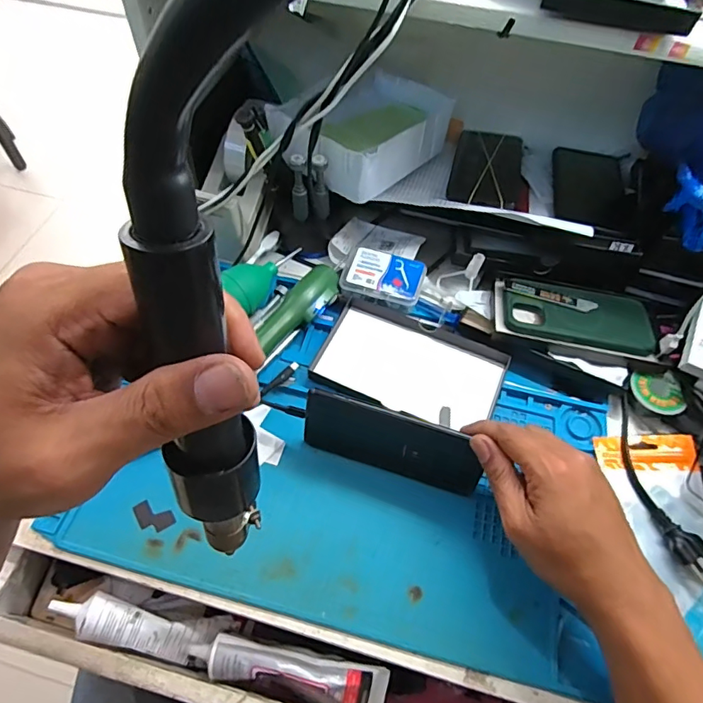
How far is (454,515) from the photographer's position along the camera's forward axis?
16.89 inches

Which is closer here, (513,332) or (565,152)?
(513,332)

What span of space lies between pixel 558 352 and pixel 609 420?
3.36 inches

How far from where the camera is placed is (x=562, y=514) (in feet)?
1.052

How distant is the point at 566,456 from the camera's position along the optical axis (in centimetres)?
34.0

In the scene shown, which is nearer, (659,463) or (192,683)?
(192,683)

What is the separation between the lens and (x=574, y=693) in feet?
1.167

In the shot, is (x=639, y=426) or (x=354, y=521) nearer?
(x=354, y=521)

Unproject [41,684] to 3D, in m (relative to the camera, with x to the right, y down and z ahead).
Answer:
(-0.637, 0.684, 1.006)

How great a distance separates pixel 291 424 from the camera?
1.547 feet

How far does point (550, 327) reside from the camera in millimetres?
500

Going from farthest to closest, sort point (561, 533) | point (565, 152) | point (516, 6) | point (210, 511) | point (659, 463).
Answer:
point (565, 152) > point (659, 463) > point (516, 6) > point (561, 533) > point (210, 511)

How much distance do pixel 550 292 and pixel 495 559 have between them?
0.276 meters

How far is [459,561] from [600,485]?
13.5 cm

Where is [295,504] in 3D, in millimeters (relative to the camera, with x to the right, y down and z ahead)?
(-49, 134, 431)

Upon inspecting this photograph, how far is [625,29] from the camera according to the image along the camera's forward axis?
0.354 metres

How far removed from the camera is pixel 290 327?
19.49 inches

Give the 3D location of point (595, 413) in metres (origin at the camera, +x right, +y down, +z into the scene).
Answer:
(0.241, 0.061, 0.484)

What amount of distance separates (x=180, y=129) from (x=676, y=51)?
0.395 m

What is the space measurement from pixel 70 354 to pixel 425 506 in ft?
1.116

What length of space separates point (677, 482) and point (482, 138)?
1.465 feet

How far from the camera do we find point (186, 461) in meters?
0.205

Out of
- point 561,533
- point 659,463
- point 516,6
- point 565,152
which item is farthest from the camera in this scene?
point 565,152
